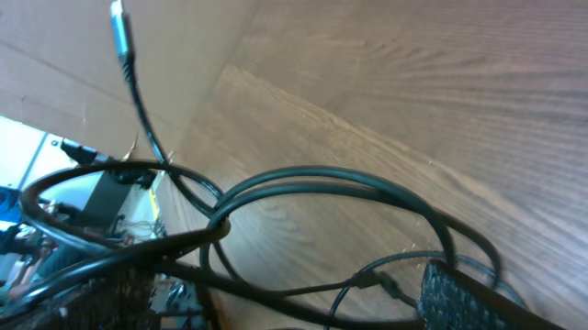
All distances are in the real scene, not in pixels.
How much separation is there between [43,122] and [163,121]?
257mm

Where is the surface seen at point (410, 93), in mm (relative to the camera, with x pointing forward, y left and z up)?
(361, -143, 86)

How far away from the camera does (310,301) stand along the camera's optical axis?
1.172 feet

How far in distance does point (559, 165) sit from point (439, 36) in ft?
0.664

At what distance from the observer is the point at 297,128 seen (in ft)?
1.618

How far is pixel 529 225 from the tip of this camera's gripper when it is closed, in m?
0.237

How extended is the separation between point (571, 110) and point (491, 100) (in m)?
0.061

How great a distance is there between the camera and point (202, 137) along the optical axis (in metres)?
0.758

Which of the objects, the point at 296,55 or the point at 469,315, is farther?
the point at 296,55

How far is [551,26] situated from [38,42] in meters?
0.863

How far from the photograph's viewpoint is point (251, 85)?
0.667m

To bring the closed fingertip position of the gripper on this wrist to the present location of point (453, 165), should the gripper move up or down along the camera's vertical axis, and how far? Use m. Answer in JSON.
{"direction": "up", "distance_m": 0.033}

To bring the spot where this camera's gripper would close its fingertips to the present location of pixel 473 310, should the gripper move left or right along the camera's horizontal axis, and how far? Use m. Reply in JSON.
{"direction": "right", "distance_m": 0.042}

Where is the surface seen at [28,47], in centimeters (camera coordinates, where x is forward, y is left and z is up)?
(62.2, 55.4, 24.5)

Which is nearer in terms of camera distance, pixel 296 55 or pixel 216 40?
pixel 296 55

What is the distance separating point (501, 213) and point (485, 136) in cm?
7.5

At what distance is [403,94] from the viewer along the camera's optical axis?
0.366m

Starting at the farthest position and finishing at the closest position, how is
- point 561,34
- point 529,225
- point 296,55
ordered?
1. point 296,55
2. point 561,34
3. point 529,225

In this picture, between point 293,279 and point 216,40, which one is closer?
point 293,279

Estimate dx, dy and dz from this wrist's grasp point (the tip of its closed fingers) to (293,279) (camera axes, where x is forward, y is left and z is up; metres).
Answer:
(0.293, -0.002, -0.116)

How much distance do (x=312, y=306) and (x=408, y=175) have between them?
0.189 meters

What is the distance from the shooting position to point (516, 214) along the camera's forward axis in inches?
9.62

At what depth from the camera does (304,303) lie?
36.1cm

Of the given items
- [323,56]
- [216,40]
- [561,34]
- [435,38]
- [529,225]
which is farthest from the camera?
[216,40]

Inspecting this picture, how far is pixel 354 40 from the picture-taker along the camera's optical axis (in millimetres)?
471

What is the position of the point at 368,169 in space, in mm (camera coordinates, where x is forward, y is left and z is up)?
(364, -94, -7)

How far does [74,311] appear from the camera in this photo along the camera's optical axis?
0.061 m
